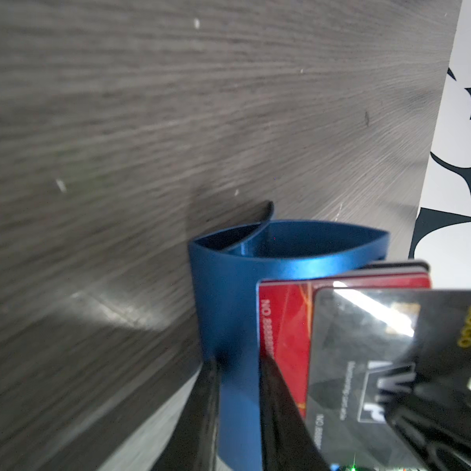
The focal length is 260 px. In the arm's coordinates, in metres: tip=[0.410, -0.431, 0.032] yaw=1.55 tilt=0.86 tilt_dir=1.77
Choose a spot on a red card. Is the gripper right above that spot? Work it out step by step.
Red card: pixel (283, 322)
Spot straight below the gripper: (230, 378)
Gap right in the picture ≈ 0.000 m
Gap up in the picture ≈ 0.032 m
Picture right, in the arm's axes = (cos(yaw), sin(yaw)) = (cos(1.55), sin(1.55)) = (0.021, 1.000)
Picture up, in the arm's axes = (-sin(yaw), cos(yaw)) = (-1.000, 0.021)
Move = gap right × picture right + gap up × picture up = 0.000 × (0.021, 1.000) + 0.032 × (-1.000, 0.021) = (-0.032, 0.001) m
Target = tip + move = (0.410, -0.431) + (-0.032, 0.001) = (0.378, -0.430) m
Length of the move = √((-0.032)² + 0.001²) = 0.032 m
Lined up (within 0.02 m)? 0.032 ≥ 0.02, so no
